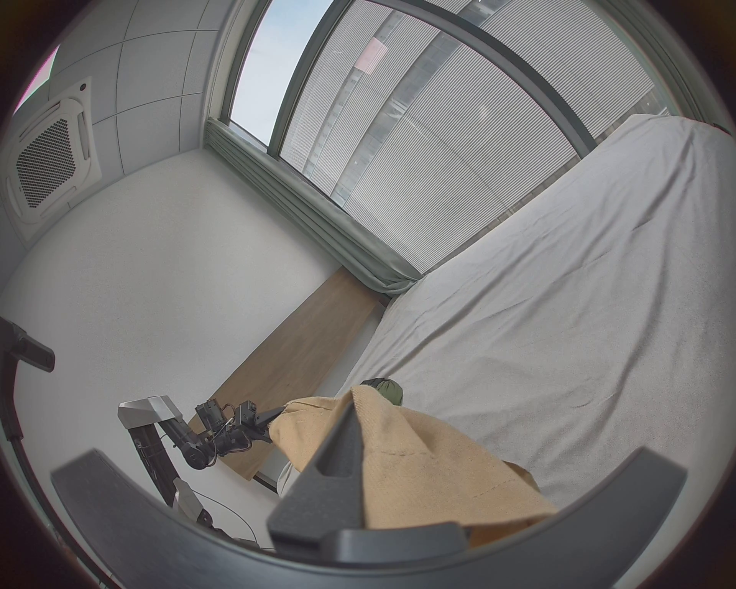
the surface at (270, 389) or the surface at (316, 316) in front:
The surface at (270, 389)
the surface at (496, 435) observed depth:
26.0 centimetres
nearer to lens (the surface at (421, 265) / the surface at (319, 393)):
The surface at (319, 393)
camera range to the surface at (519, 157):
76.1 centimetres
